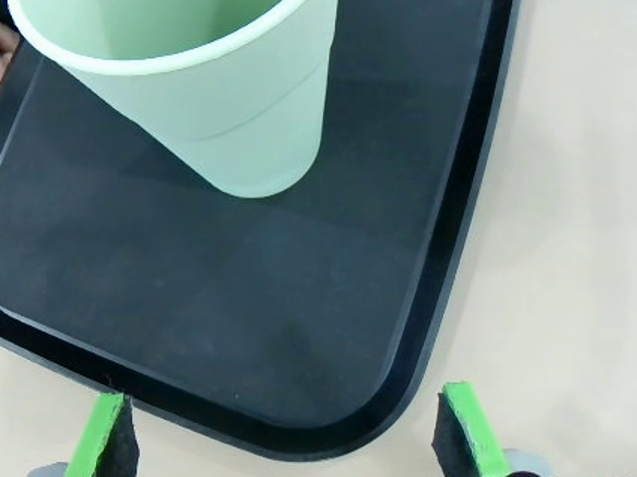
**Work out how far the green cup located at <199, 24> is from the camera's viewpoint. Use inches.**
8.2 in

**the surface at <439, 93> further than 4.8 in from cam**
Yes

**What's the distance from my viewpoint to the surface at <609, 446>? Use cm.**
23.7 cm

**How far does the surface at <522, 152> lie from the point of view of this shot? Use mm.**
264 mm

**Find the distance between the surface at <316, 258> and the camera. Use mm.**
256 mm

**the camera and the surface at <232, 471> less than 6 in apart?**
No

